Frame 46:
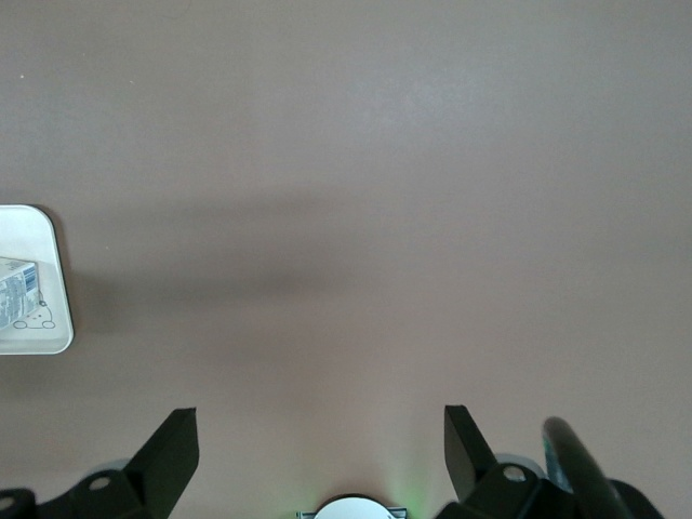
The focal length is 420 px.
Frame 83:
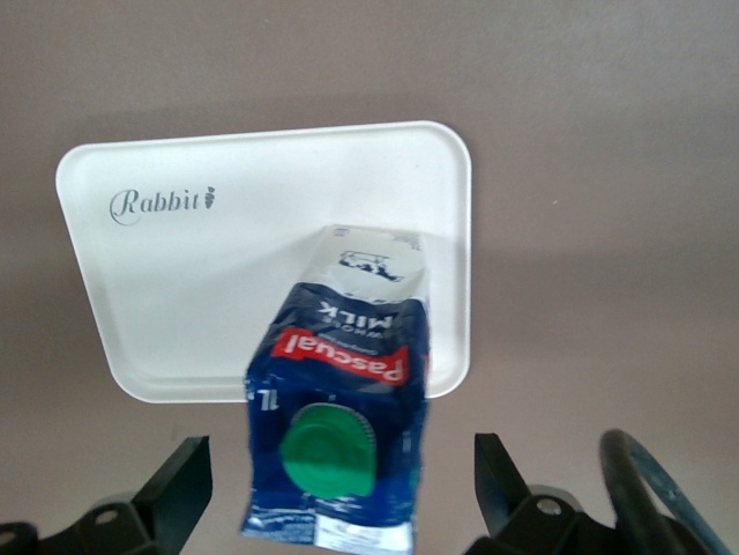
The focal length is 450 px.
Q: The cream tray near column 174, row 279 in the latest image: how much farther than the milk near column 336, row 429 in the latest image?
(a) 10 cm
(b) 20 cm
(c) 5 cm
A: b
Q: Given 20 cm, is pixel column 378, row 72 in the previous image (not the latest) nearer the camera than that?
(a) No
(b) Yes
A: a
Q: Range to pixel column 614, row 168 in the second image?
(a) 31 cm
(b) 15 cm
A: a
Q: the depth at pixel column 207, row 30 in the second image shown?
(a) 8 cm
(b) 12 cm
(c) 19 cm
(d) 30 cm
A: d
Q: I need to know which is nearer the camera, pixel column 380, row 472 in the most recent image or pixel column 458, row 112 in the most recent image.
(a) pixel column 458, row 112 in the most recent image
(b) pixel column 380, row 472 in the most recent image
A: b
